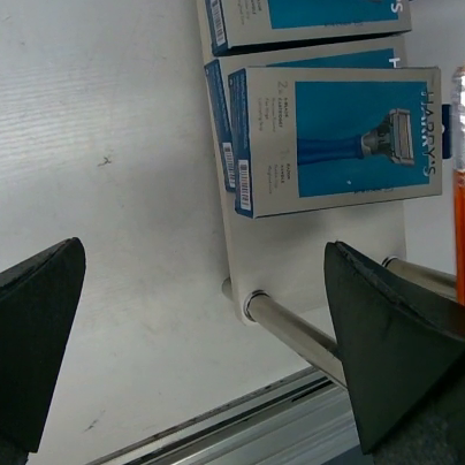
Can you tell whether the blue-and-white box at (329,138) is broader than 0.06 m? yes
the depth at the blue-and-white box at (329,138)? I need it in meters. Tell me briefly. Its depth is about 0.362 m.
